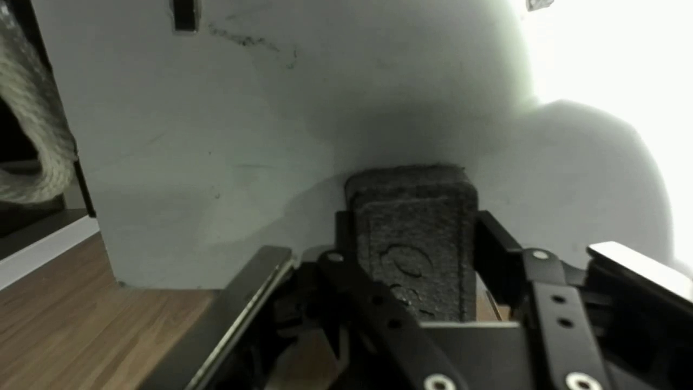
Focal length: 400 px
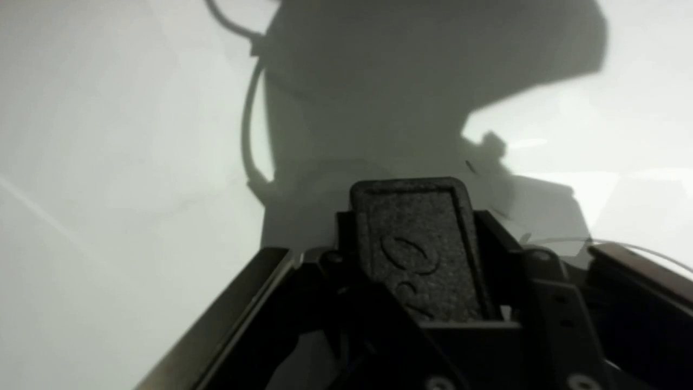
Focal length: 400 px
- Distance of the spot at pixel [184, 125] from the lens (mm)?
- 275 millimetres
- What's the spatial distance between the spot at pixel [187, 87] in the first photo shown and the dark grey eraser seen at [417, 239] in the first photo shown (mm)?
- 125 millimetres
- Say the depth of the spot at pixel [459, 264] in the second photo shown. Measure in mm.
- 151 millimetres
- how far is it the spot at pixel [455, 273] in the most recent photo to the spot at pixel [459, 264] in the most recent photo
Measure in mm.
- 4 millimetres
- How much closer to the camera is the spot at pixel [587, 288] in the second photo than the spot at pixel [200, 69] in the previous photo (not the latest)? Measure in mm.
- 64 millimetres
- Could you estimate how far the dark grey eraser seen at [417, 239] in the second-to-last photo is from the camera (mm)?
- 153 millimetres
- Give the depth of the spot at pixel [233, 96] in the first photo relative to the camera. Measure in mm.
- 183 millimetres
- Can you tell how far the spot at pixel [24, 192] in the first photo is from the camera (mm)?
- 253 millimetres
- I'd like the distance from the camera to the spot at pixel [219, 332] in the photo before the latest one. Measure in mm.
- 90 millimetres
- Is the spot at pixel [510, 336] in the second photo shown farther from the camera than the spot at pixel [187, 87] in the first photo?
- no
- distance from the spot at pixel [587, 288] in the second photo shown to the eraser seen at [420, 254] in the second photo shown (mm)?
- 57 millimetres
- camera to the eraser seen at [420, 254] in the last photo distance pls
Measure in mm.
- 155 millimetres
